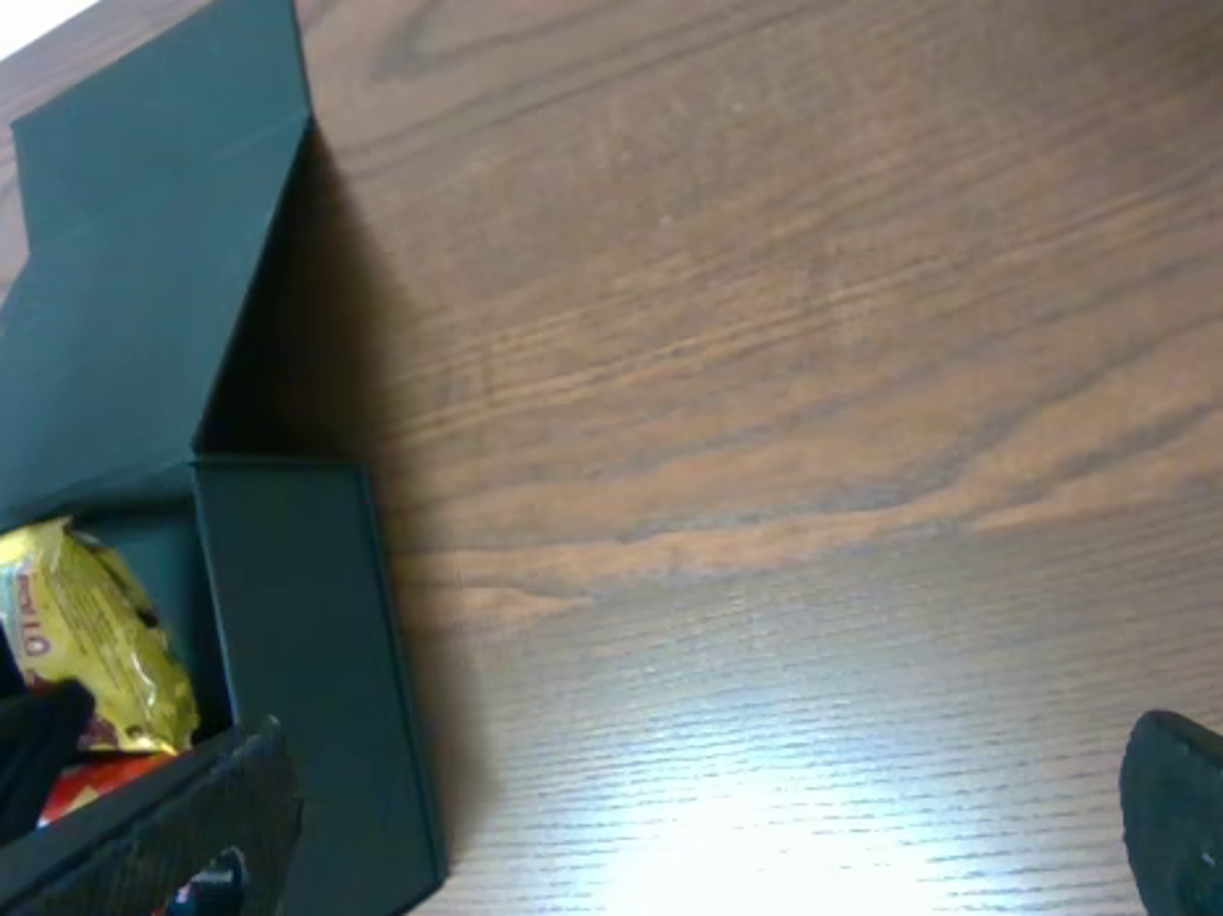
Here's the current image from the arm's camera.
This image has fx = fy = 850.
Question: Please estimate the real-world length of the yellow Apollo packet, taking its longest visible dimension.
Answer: 3.8 in

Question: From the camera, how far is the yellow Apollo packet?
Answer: 12.5 in

